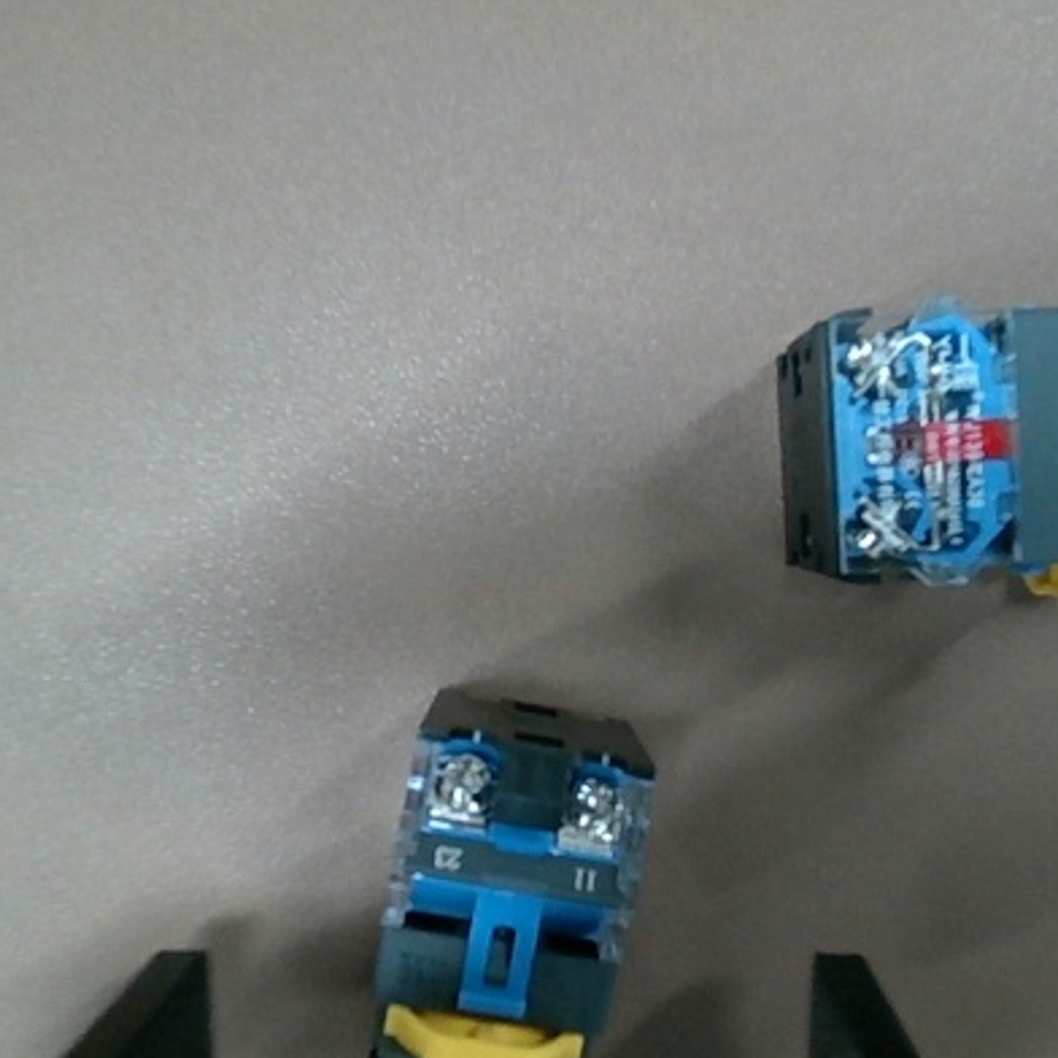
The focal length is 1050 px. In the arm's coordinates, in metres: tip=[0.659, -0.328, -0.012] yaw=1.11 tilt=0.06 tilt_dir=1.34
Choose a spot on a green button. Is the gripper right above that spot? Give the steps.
Green button: at (999, 438)
Going straight down, the gripper lands at: (512, 979)
Offset right in the image ~ 0.064 m
Offset up in the image ~ 0.082 m
Image right, in the arm's axes = (cos(yaw), sin(yaw)) = (cos(1.11), sin(1.11)) = (0.445, 0.896)
Image up, in the arm's axes = (-sin(yaw), cos(yaw)) = (-0.896, 0.445)
Move = offset right * image right + offset up * image up = 0.064 * (0.445, 0.896) + 0.082 * (-0.896, 0.445) = (-0.045, 0.094) m
New position = tip + move = (0.659, -0.328) + (-0.045, 0.094) = (0.614, -0.234) m
Length of the move = sqrt((-0.045)**2 + 0.094**2) = 0.104 m
Lined up (within 0.02 m)? 0.104 >= 0.02, so no
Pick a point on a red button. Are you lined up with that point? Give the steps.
Red button: at (506, 873)
Going straight down, the gripper lands at: (512, 979)
Offset right in the image ~ -0.001 m
Offset up in the image ~ 0.031 m
Image right, in the arm's axes = (cos(yaw), sin(yaw)) = (cos(1.11), sin(1.11)) = (0.445, 0.896)
Image up, in the arm's axes = (-sin(yaw), cos(yaw)) = (-0.896, 0.445)
Move = offset right * image right + offset up * image up = -0.001 * (0.445, 0.896) + 0.031 * (-0.896, 0.445) = (-0.028, 0.013) m
New position = tip + move = (0.659, -0.328) + (-0.028, 0.013) = (0.631, -0.315) m
Length of the move = sqrt((-0.028)**2 + 0.013**2) = 0.031 m
Lined up (within 0.02 m)? 0.031 >= 0.02, so no
